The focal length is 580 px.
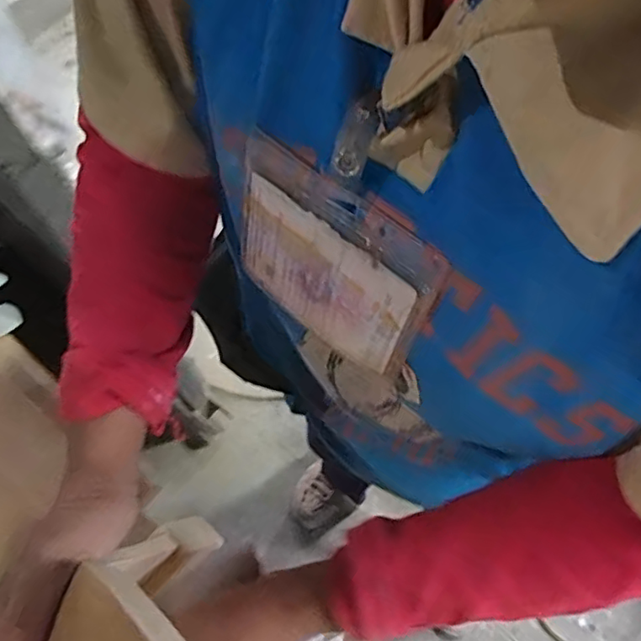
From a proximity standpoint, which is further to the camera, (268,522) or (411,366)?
(268,522)

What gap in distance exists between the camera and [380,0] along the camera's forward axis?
0.614 ft

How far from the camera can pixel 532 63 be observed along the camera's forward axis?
159mm

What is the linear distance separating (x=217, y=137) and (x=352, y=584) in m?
0.234

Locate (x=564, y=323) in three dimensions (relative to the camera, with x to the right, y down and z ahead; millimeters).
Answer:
(80, 1, 188)

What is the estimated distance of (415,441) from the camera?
36.5 centimetres

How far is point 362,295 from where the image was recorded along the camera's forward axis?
0.243 meters

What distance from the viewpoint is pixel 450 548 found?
284 millimetres

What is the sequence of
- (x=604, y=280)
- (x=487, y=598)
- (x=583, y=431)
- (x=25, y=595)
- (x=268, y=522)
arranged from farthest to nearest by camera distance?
(x=268, y=522) → (x=487, y=598) → (x=25, y=595) → (x=583, y=431) → (x=604, y=280)

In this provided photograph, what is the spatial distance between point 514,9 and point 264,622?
0.965ft

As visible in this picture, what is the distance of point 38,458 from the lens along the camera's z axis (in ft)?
1.570

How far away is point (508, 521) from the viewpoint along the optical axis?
10.84 inches

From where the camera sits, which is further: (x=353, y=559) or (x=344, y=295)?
(x=353, y=559)

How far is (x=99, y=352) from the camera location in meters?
0.299

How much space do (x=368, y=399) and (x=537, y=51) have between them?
0.752ft

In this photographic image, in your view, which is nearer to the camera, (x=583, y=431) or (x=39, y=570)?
(x=583, y=431)

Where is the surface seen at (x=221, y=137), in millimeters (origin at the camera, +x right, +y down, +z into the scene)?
(-46, -85, 282)

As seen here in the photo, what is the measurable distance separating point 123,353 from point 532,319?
0.678ft

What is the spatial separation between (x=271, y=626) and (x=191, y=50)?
0.286m

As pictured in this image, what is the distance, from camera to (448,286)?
0.214 m

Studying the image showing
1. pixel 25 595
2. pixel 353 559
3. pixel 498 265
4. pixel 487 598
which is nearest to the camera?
pixel 498 265

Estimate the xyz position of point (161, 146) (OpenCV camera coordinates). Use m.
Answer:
(-0.081, -0.087, 0.307)

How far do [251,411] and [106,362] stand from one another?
1.091 metres
